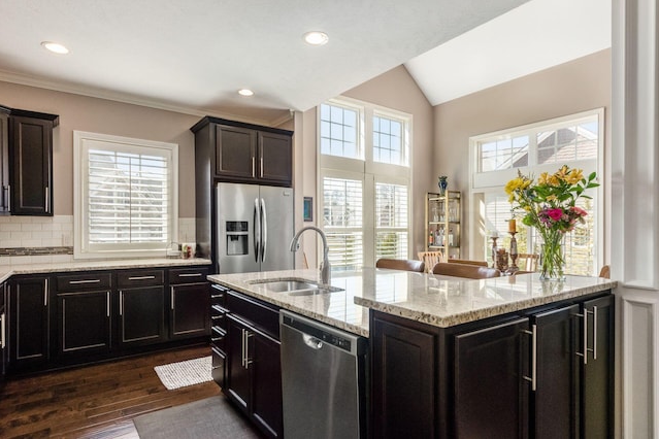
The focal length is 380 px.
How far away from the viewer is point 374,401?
56.3 inches

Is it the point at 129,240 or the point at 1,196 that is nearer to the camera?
the point at 1,196

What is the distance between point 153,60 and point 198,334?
274 centimetres

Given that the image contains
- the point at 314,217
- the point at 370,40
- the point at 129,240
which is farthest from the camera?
the point at 314,217

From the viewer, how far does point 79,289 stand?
11.3 ft

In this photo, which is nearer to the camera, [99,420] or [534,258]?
[99,420]

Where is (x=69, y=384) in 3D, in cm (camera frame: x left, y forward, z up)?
(212, 308, -135)

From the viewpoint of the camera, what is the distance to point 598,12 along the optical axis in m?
4.57

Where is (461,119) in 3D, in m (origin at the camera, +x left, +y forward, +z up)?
(-2.29, 6.53, 1.74)

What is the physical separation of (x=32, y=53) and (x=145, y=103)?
123cm

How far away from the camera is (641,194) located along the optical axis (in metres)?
1.93

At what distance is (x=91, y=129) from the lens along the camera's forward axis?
13.2 feet

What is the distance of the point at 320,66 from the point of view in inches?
136

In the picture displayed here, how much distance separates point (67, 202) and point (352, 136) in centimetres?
385

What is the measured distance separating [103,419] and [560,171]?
126 inches

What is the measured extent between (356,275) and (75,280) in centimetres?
260

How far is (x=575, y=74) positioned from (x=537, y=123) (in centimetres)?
74

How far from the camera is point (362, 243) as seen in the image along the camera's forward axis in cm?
593

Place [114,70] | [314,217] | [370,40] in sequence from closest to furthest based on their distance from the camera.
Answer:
[370,40], [114,70], [314,217]

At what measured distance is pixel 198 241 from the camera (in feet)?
14.8

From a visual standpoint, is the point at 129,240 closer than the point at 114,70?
No

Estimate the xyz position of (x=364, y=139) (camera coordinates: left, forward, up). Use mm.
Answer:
(-560, 6015, 1274)

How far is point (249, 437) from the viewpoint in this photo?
2278 millimetres
